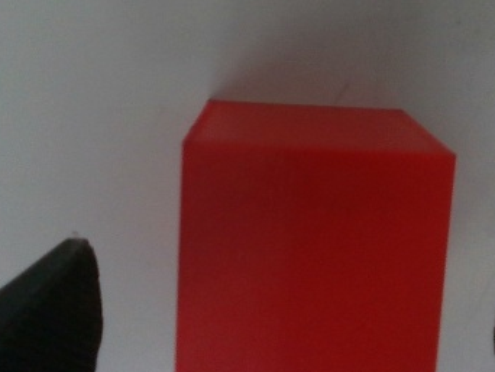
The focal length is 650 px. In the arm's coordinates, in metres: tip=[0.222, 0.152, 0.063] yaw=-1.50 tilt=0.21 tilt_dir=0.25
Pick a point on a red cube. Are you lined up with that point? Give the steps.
Red cube: pixel (314, 245)
Where the gripper would land: (298, 289)
Offset right in the image ≈ 0.003 m
Offset up in the image ≈ 0.009 m
Image right, in the arm's axes = (cos(yaw), sin(yaw)) = (cos(-1.50), sin(-1.50)) = (0.071, -0.997)
Image up, in the arm's axes = (-sin(yaw), cos(yaw)) = (0.997, 0.071)
Move = offset right × image right + offset up × image up = 0.003 × (0.071, -0.997) + 0.009 × (0.997, 0.071) = (0.009, -0.002) m
New position = tip + move = (0.222, 0.152) + (0.009, -0.002) = (0.231, 0.150) m
Length of the move = √(0.009² + (-0.002)²) = 0.009 m
Lined up (within 0.02 m)? 0.009 < 0.02, so yes
